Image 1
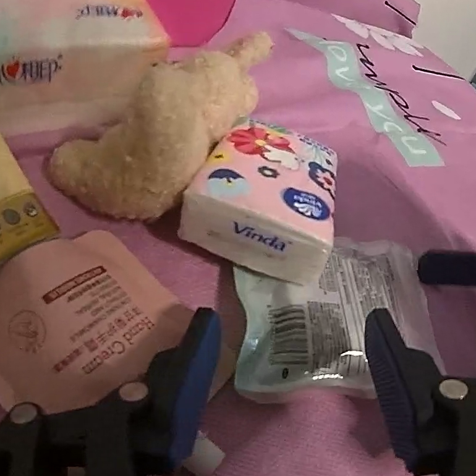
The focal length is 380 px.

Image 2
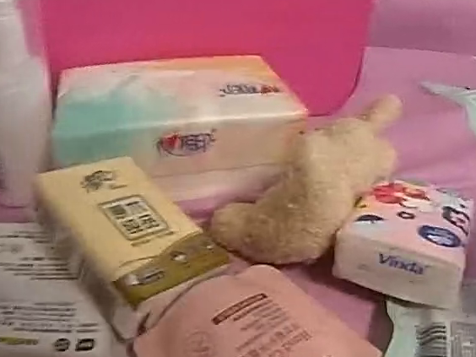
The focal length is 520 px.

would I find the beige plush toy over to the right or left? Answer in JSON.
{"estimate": "right"}
